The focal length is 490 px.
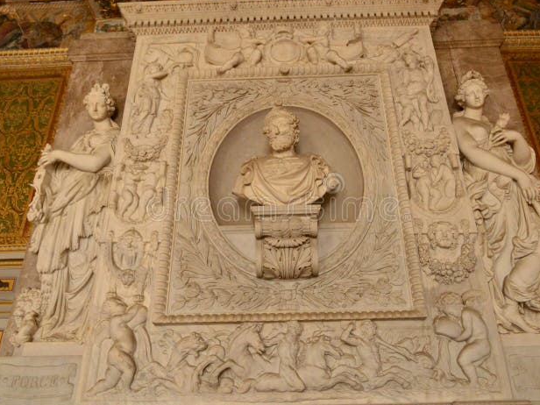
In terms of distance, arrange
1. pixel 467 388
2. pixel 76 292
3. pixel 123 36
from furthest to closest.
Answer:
pixel 123 36 > pixel 76 292 > pixel 467 388

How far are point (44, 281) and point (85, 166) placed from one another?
1034mm

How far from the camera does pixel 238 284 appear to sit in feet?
12.1

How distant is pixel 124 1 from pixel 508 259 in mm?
4743

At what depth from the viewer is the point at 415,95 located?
4.38m

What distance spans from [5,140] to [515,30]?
231 inches

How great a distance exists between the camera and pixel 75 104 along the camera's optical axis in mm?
4986

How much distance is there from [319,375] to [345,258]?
2.96 feet

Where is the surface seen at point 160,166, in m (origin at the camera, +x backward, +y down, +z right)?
(-4.17, -0.31, -0.93)

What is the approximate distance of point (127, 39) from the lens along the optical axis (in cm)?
531

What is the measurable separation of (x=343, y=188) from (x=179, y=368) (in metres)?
2.00

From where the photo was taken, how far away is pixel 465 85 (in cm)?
447

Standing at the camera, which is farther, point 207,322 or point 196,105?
point 196,105

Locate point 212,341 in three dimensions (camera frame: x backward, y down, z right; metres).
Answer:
(-3.46, 0.98, -0.41)

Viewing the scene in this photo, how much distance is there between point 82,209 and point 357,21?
315cm

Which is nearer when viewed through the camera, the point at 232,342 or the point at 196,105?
the point at 232,342

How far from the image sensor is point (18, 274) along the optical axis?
478 cm

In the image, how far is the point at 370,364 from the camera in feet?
10.8

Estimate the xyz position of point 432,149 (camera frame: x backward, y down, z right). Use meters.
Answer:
(-4.11, -0.45, 1.39)

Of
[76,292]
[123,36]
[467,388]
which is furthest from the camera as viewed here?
[123,36]

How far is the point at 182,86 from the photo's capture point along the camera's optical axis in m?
4.51

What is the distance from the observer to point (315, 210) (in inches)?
144

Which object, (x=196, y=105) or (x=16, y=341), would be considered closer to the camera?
(x=16, y=341)
